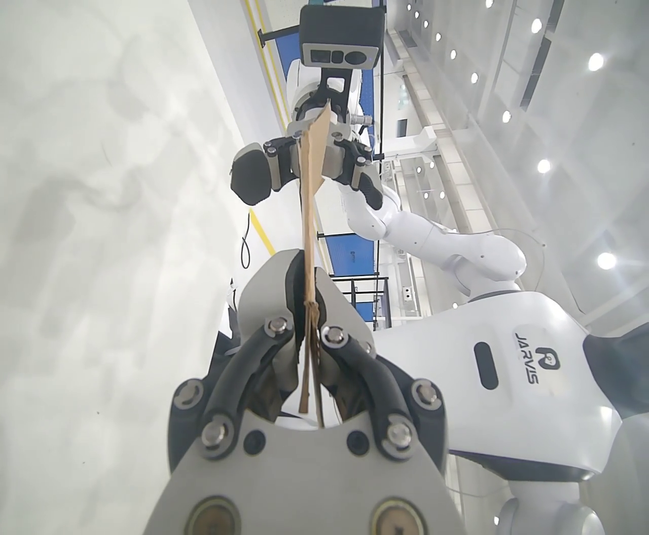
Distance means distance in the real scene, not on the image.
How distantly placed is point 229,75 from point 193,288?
2023 millimetres

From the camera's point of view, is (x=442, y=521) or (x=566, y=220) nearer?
(x=442, y=521)

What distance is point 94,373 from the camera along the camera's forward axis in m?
0.22

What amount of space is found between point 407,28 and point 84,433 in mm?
8205

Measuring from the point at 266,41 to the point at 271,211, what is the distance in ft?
5.61

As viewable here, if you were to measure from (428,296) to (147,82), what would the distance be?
5.64 meters

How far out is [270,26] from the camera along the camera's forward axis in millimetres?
2188

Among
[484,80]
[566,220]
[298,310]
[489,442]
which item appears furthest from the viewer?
[484,80]

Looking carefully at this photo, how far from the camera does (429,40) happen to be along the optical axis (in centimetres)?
502.6

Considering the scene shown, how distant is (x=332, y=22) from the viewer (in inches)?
6.94

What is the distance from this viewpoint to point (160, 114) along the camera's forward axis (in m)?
0.32

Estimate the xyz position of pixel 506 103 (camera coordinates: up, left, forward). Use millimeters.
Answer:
(2697, -3138, 3609)

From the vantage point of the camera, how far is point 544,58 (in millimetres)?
2817

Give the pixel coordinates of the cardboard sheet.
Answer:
[307,244]

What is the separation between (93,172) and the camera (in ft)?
0.76

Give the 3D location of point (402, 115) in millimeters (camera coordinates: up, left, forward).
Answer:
(3576, -2102, 5380)

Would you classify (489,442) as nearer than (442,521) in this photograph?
No

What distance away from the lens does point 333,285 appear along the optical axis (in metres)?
0.12
